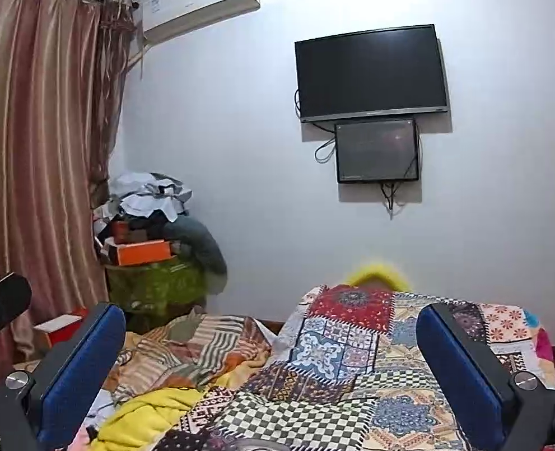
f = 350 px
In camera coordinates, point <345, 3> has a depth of 5.0 feet.
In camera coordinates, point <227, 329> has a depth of 4.2 feet.
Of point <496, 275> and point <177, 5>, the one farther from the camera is point <177, 5>.
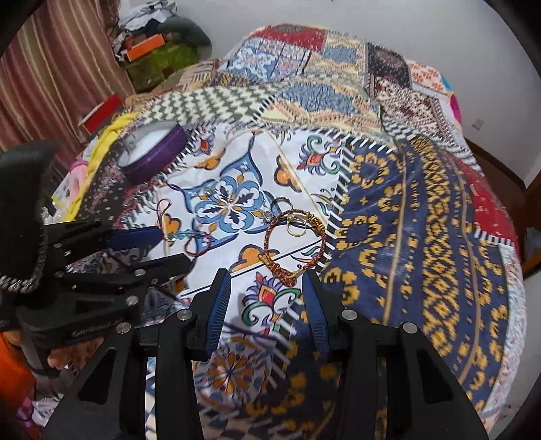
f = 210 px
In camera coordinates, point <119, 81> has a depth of 3.6 feet.
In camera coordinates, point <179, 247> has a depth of 0.6 feet.
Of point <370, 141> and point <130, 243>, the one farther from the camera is point <370, 141>.
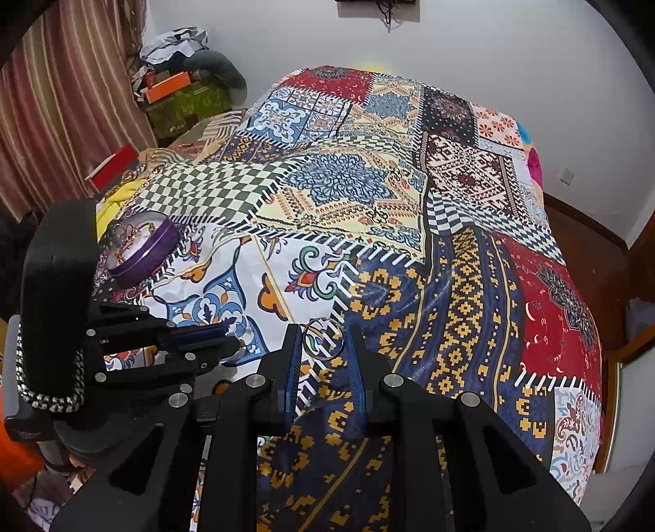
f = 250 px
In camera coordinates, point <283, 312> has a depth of 0.7 feet.
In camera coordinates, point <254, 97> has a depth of 4.5 feet.
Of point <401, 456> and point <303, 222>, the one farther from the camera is point <303, 222>.
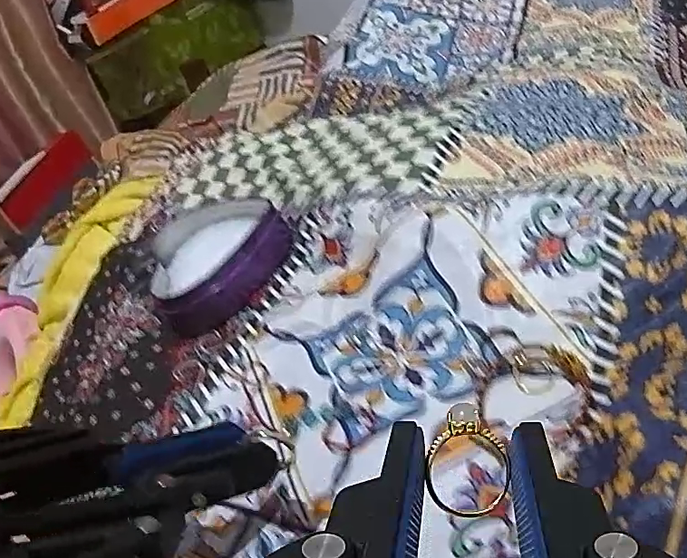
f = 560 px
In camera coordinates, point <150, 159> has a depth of 3.2 feet.
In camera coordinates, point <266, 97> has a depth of 3.7 feet.
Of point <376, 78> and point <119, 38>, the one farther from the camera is point <119, 38>.
